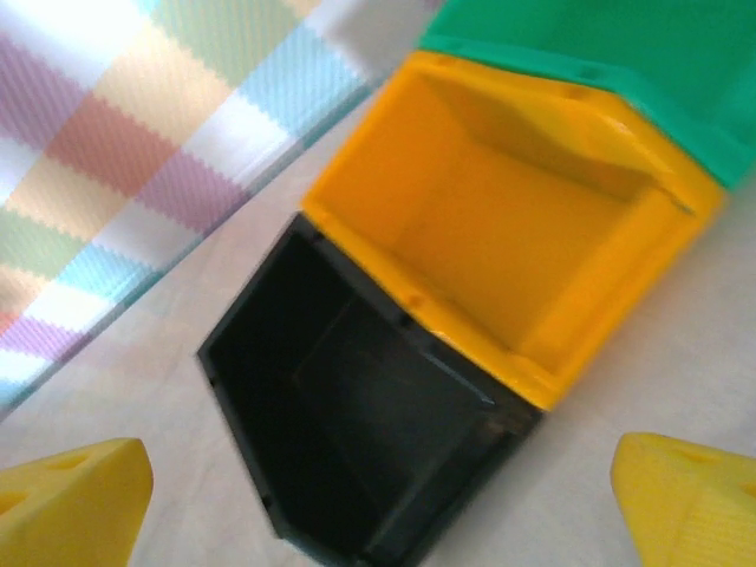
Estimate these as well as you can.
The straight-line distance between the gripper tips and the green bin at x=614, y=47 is three hundred two millimetres.
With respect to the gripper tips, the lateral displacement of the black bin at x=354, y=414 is fourteen millimetres to the left.
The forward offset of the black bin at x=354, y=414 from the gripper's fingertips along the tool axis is one hundred seventy-one millimetres.
